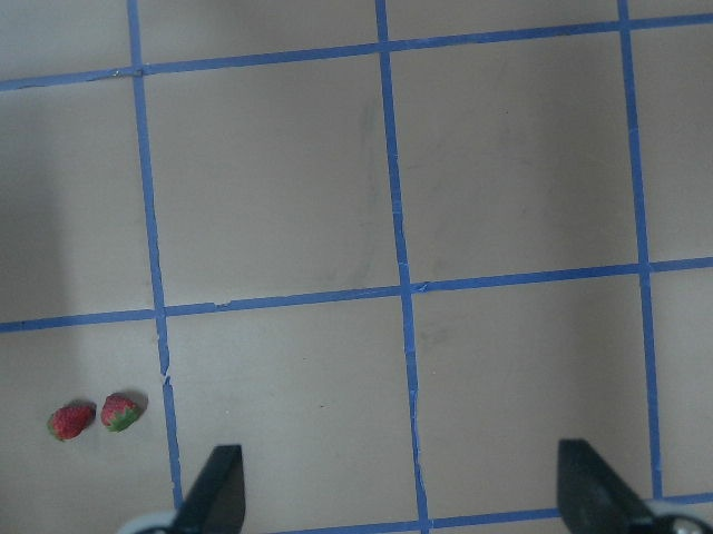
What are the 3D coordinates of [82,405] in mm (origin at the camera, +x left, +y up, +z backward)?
(274, -136, -514)

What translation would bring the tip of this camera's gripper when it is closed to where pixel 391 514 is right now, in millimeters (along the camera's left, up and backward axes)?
(-21, -189, -359)

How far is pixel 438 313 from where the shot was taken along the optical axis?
512 mm

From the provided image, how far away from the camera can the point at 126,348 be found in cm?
51.4

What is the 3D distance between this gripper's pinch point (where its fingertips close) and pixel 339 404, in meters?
0.365

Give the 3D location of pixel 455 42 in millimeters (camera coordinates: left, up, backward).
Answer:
(-94, 221, -503)

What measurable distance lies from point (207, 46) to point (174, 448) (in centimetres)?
40.0

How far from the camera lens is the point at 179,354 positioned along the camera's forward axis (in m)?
0.514

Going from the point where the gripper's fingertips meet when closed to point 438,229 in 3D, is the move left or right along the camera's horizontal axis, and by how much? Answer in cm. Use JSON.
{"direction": "right", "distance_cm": 6.7}

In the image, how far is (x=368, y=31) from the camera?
1.652 feet

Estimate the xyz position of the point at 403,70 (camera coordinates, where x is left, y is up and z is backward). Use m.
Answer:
(-0.045, 0.194, -0.504)

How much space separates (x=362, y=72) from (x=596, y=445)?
0.437 meters

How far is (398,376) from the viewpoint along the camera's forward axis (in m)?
0.514

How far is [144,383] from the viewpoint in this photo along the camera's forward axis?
51.5cm

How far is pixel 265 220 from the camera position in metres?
0.510

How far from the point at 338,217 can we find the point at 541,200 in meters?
0.201

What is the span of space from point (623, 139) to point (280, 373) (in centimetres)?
40.9

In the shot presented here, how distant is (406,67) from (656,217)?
0.287 meters

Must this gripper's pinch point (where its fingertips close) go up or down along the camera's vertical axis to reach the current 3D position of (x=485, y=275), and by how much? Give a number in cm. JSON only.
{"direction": "up", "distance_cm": 5.1}

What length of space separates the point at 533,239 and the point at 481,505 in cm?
27.1

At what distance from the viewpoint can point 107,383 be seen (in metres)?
0.516

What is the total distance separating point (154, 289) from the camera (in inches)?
20.16
